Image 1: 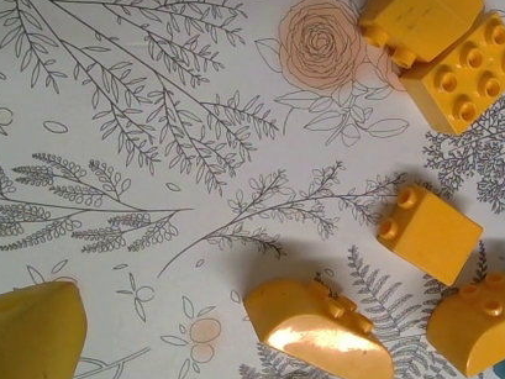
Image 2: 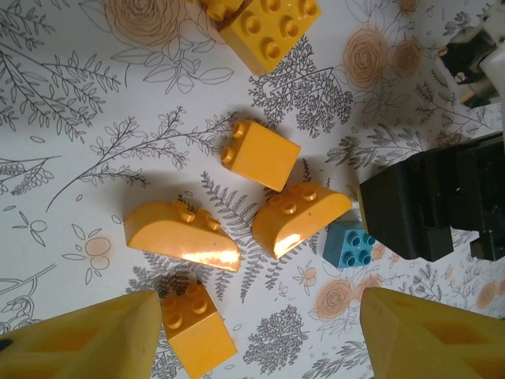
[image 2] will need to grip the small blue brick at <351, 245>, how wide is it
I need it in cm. 3.7 centimetres.
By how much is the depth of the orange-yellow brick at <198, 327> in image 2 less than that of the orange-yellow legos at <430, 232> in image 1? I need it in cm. 3.9 centimetres.
